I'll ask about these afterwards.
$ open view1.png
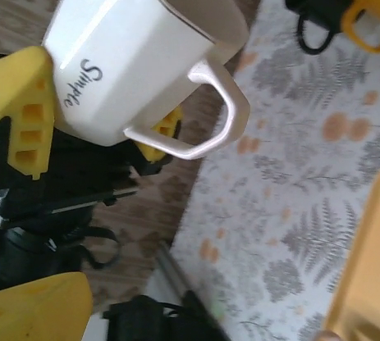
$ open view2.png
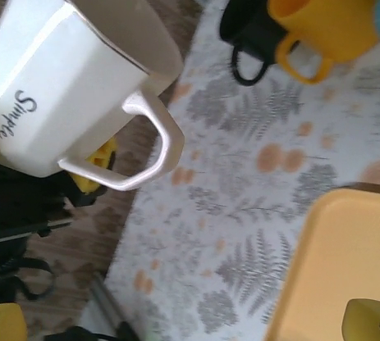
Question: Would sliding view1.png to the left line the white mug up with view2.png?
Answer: yes

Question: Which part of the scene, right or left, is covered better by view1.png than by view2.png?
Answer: left

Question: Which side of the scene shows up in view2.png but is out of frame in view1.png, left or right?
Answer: right

